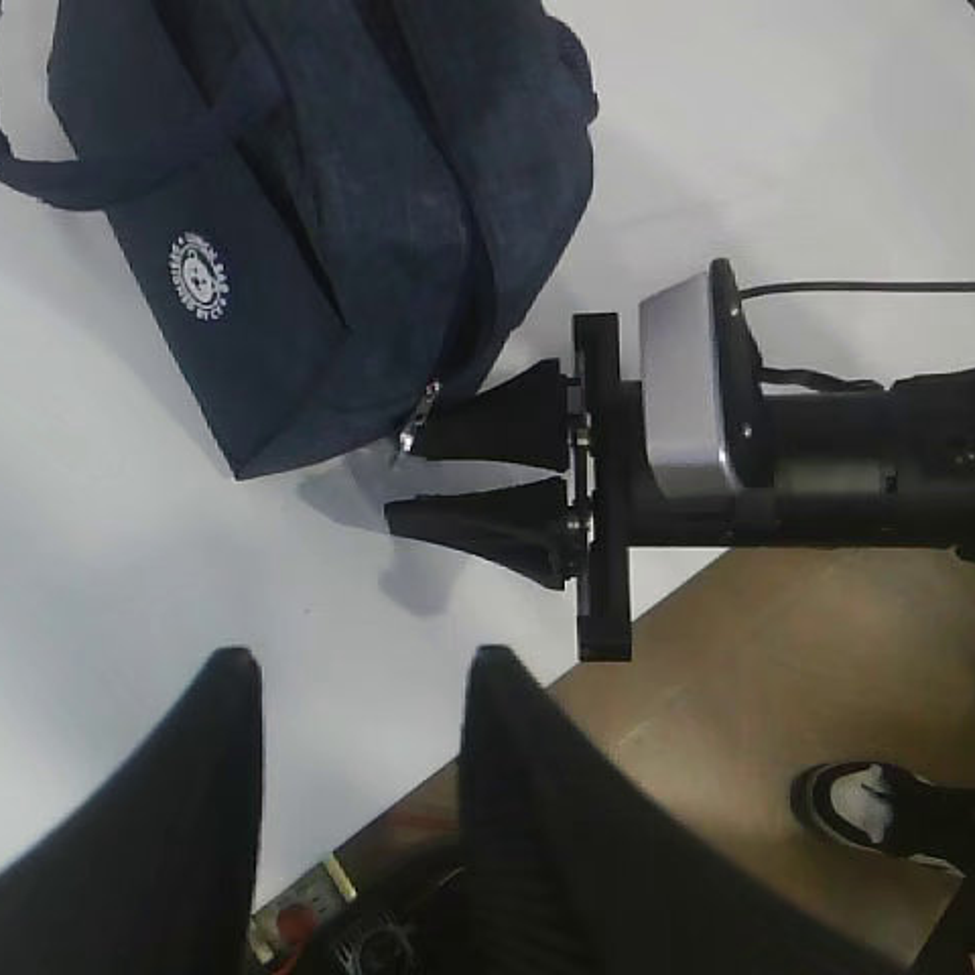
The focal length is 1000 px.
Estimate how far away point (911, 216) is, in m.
0.610
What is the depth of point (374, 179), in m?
0.296
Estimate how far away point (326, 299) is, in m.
0.321
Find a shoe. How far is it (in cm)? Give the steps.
Location: (876, 807)
Endpoints: (885, 854), (907, 771)
Span in pixels = sqrt((907 - 885)^2 + (854 - 771)^2) = 86 px
Actual span: about 10.5 cm
Distance = focal length * actual span / span in pixels = 1000 * 10.5 / 86 = 122.1 cm
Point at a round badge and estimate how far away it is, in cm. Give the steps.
Location: (198, 273)
Endpoints: (184, 233), (213, 320)
Span in pixels = sqrt((213 - 184)^2 + (320 - 233)^2) = 92 px
Actual span: about 3.4 cm
Distance = focal length * actual span / span in pixels = 1000 * 3.4 / 92 = 37.0 cm
